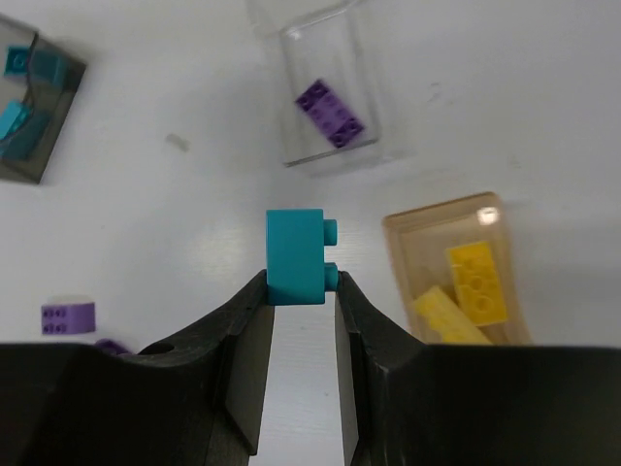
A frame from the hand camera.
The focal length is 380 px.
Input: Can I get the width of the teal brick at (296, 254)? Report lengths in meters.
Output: 0.020 m.
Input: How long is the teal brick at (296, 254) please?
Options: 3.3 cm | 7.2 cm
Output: 3.3 cm
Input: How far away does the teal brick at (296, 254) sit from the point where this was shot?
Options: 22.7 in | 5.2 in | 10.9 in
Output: 5.2 in
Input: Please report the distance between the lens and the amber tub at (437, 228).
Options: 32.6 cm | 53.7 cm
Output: 32.6 cm
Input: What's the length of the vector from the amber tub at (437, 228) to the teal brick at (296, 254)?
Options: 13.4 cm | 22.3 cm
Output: 22.3 cm
